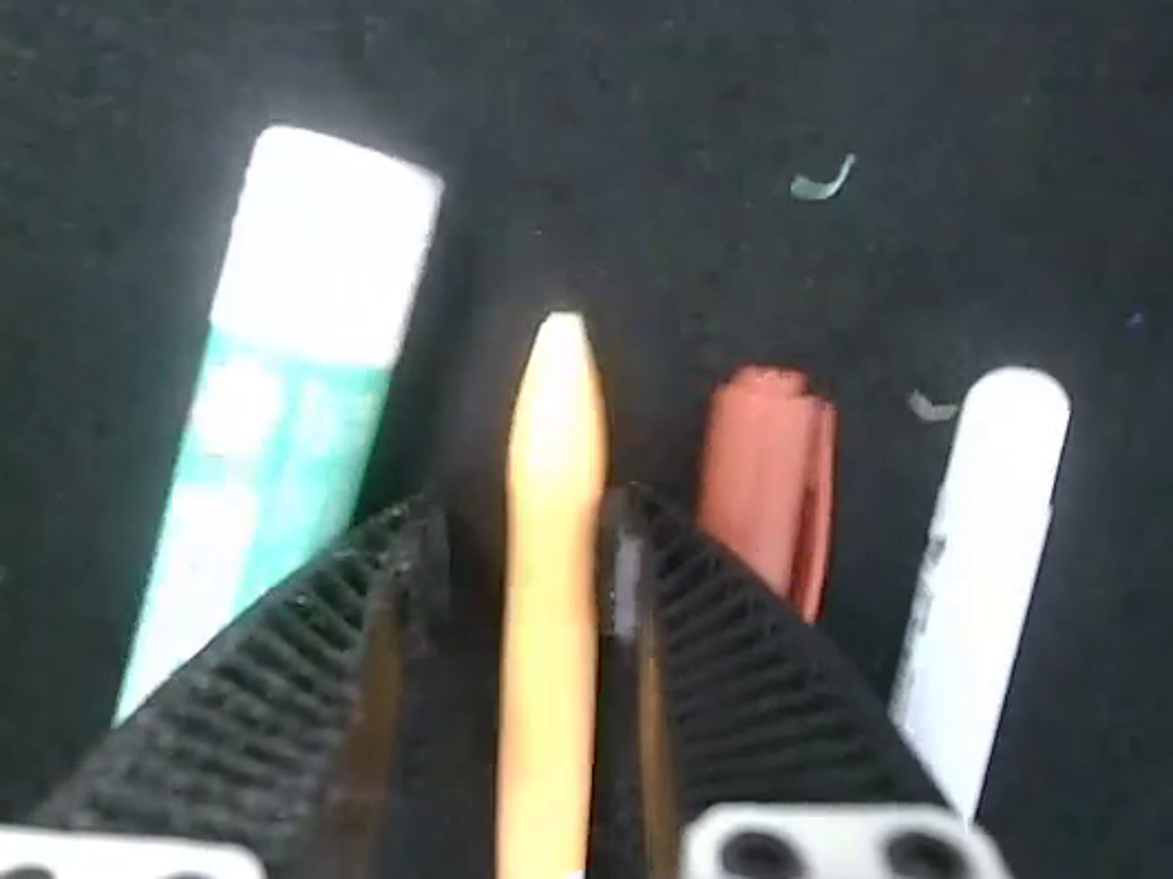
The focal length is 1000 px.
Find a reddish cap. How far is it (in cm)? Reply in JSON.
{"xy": [767, 467], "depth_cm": 11.8}
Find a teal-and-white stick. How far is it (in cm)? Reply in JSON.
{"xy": [290, 376], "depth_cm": 10.9}
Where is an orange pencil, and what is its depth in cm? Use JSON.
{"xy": [555, 411], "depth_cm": 11.5}
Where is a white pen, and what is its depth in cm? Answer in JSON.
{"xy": [981, 520], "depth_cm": 11.9}
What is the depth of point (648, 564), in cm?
10.8
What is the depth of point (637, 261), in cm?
12.1
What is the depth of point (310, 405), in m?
0.110
